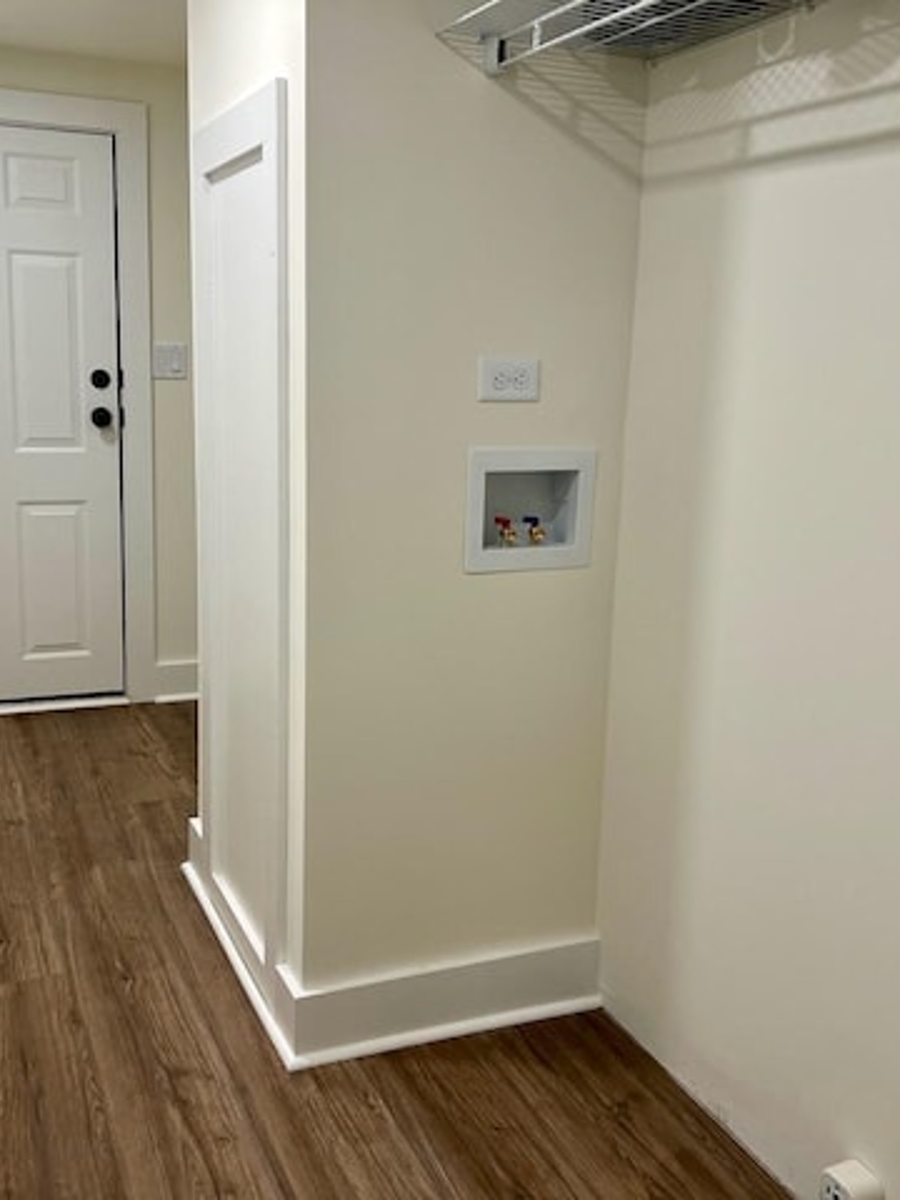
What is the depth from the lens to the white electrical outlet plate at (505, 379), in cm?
216.4
